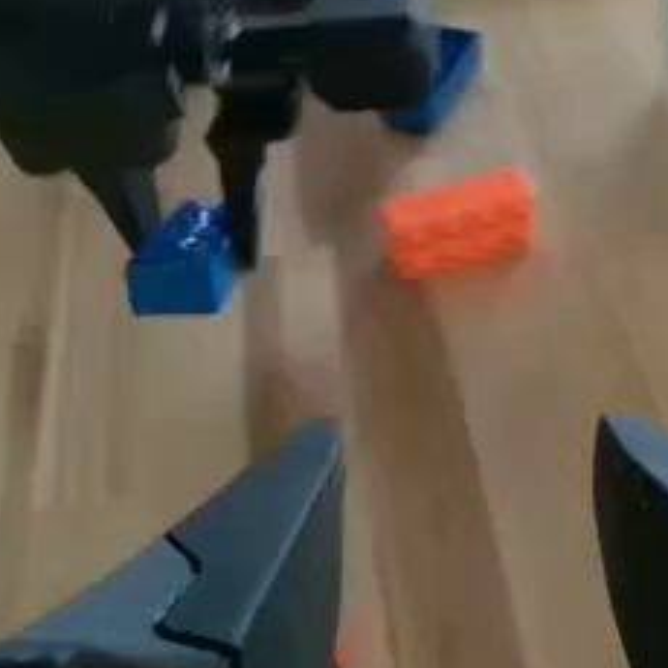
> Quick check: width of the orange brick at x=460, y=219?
Close to 4 centimetres.
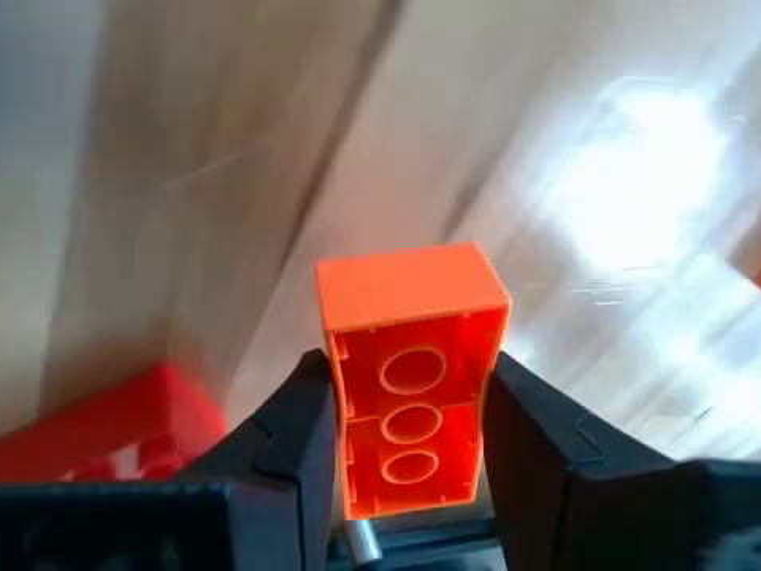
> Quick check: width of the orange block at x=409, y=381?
Close to 3 centimetres.
